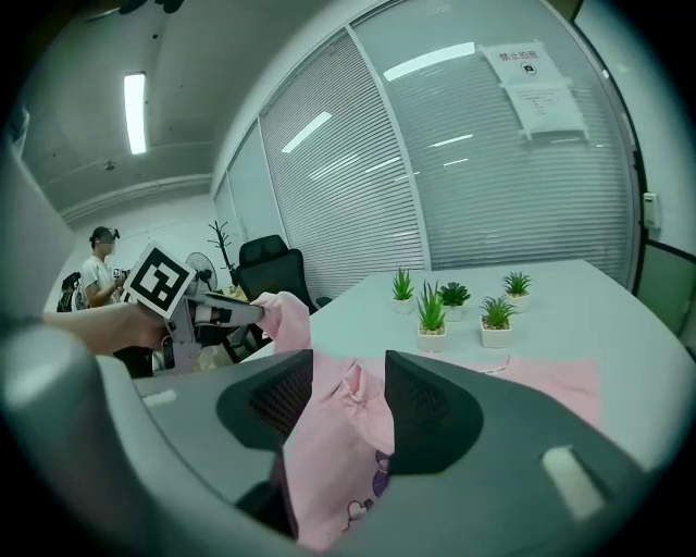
- estimated depth of point x=296, y=196 (metres): 1.149
- viewer distance to point x=351, y=319 (metres): 0.498
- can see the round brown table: no
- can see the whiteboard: no
